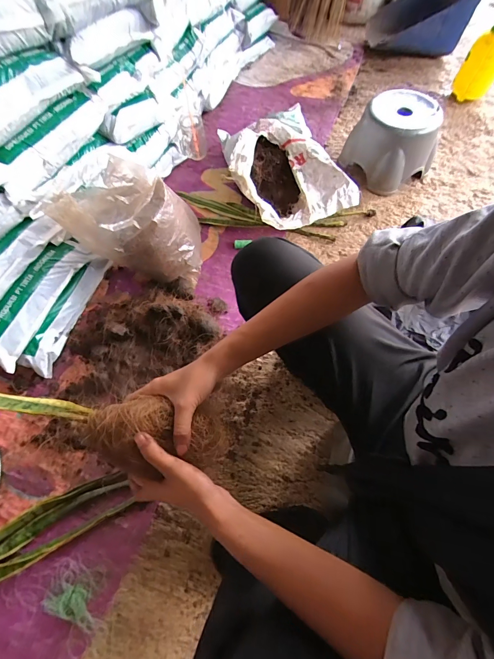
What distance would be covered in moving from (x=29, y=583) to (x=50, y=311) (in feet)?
1.757

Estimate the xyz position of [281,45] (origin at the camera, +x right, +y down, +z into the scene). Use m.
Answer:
(0.142, -1.182, 1.309)

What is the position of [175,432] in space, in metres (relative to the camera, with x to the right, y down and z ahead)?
(-0.076, 0.109, 0.335)

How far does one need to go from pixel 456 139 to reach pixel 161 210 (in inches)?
40.94

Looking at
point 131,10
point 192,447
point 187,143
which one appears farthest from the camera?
point 187,143

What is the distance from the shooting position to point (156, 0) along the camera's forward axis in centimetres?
80.4

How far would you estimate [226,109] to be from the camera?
1148 mm

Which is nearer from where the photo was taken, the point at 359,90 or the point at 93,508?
the point at 93,508

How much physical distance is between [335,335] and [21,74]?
0.731 m

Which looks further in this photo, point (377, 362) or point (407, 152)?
point (407, 152)

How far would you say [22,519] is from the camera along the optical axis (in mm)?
605

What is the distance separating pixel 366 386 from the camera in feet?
1.436

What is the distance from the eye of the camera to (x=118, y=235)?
67.9 centimetres

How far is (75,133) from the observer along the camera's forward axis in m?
0.702

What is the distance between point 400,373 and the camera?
453 millimetres

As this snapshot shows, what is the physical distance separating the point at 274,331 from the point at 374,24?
1.678m

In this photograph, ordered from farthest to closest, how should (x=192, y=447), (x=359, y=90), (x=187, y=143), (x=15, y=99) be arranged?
1. (x=359, y=90)
2. (x=187, y=143)
3. (x=15, y=99)
4. (x=192, y=447)

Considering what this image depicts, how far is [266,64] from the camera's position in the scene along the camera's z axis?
1277 mm

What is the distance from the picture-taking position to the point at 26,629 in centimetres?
54.0

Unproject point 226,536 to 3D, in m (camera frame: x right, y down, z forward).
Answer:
(-0.020, 0.202, 0.307)

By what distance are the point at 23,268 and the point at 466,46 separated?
1.740 metres

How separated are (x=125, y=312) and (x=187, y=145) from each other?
632mm

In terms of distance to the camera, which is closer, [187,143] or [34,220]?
[34,220]
